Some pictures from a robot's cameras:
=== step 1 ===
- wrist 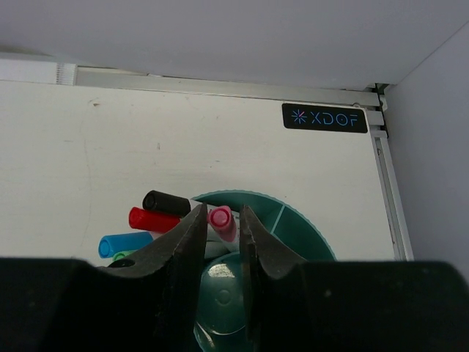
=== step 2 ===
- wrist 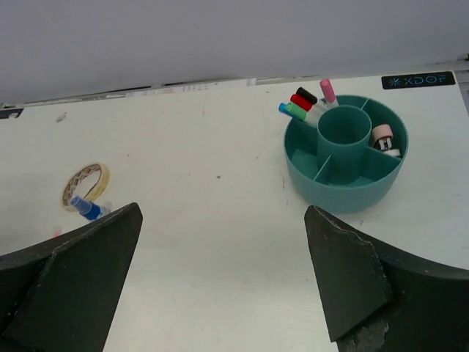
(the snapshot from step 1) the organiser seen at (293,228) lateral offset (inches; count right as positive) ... 2
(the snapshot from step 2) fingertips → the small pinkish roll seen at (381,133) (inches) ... 11
